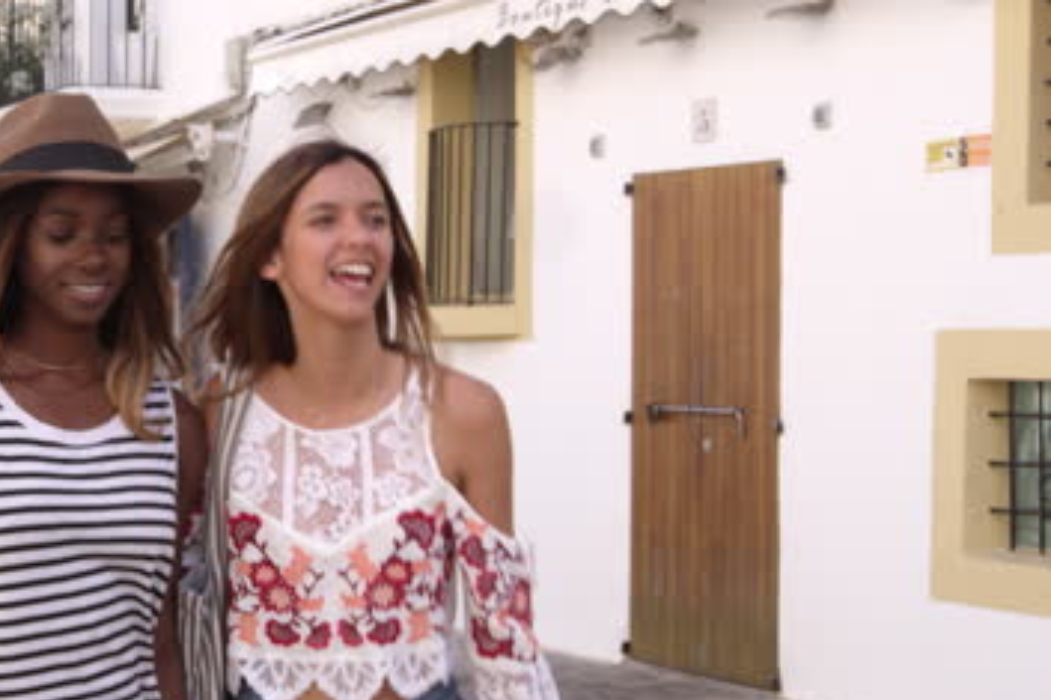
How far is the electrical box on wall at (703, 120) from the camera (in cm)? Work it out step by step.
Opposite edges: (703, 98), (703, 143)
True size ≈ 20.9 cm
Apparent size = 143 - 98 = 45 px
Focal length ≈ 1860 px
Depth = focal length · true size / apparent size = 1860 · 20.9 / 45 = 863.9 cm
